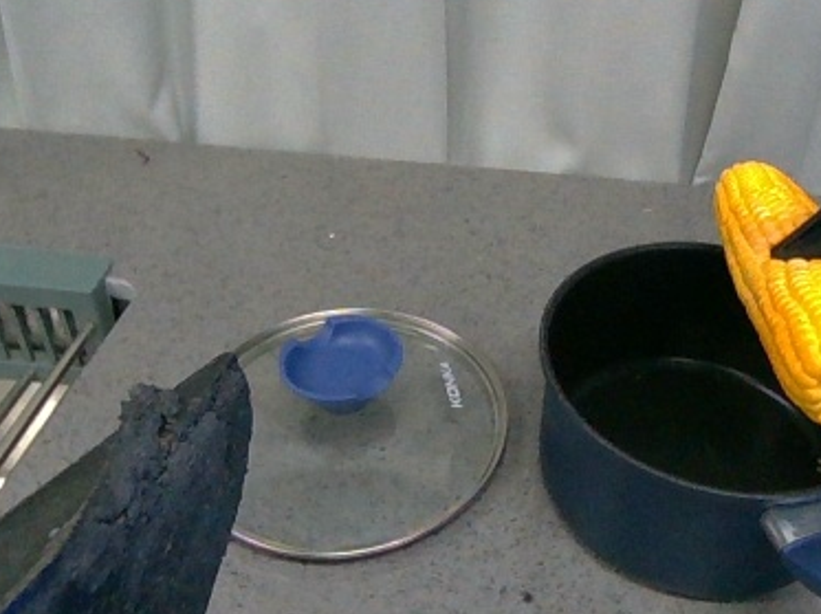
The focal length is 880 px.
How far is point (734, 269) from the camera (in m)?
0.377
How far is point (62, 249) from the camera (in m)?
0.601
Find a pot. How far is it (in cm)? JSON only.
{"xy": [628, 344], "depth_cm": 50.8}
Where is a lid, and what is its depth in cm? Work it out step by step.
Position in the image: (348, 498)
Opposite edges: (368, 555), (374, 310)
Span in the image = √((374 − 368)² + (555 − 310)²) = 245 px
True span ≈ 12.3 cm
Depth = focal length × true span / span in the image = 880 × 12.3 / 245 = 44.2 cm
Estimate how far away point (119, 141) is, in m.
0.718
